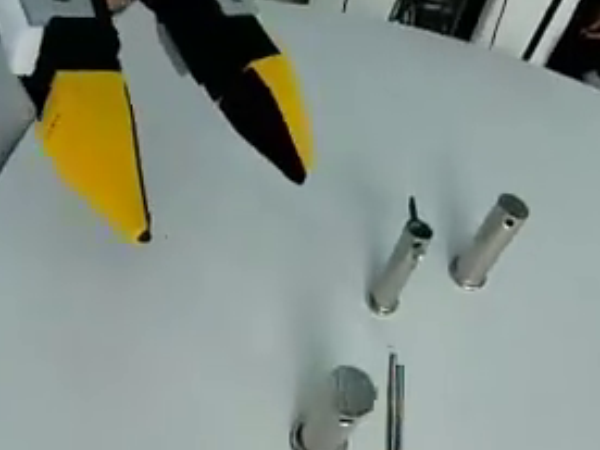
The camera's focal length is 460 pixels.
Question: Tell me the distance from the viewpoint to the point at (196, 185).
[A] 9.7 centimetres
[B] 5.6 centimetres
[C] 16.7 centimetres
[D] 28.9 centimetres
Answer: D

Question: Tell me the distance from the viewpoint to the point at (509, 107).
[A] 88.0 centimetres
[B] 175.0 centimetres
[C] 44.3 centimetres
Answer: C

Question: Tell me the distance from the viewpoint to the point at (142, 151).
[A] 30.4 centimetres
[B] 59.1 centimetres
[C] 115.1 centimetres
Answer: A

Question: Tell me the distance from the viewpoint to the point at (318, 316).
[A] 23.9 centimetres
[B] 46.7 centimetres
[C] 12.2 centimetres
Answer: A

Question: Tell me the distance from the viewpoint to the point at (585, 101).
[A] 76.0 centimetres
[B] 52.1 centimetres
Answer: B

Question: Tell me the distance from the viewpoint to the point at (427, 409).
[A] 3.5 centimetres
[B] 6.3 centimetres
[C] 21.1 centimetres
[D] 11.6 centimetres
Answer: C

